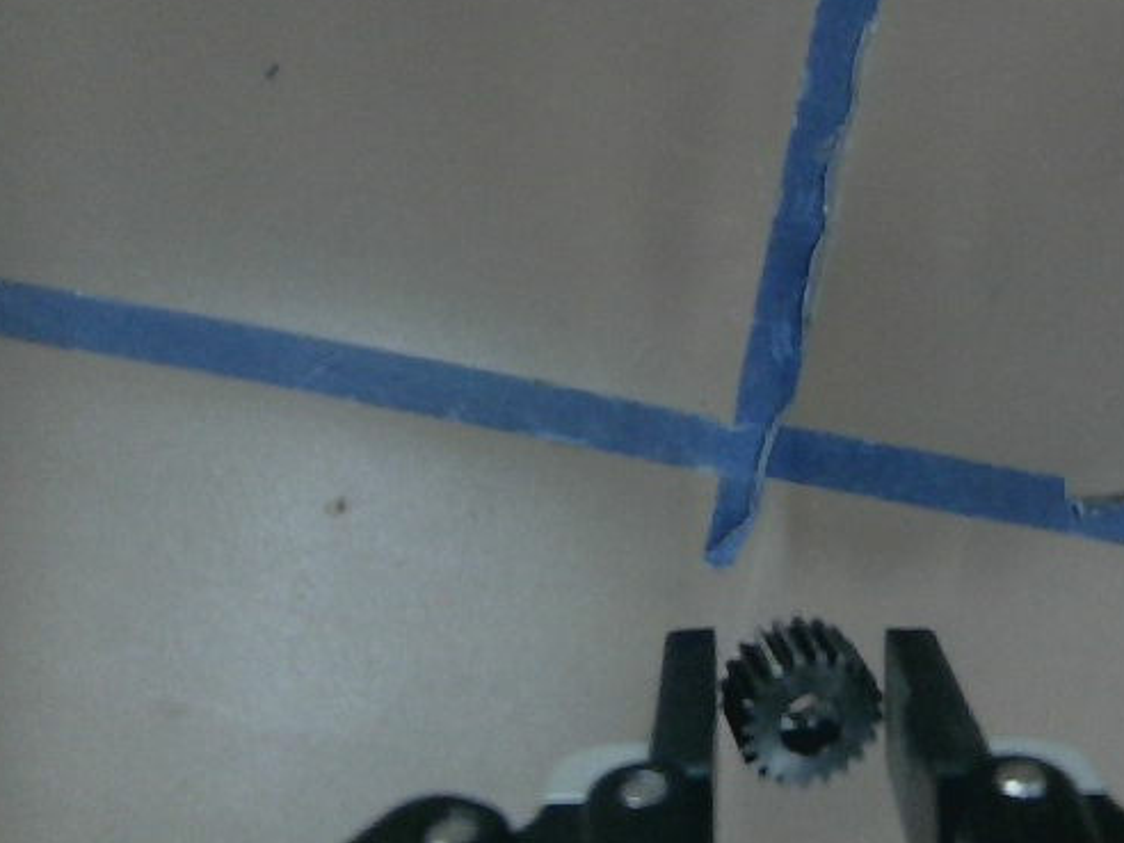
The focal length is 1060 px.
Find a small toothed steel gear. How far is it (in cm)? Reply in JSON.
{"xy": [800, 695], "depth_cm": 15.9}
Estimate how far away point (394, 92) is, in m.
0.178
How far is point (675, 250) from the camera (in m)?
0.182
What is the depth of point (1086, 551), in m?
0.189
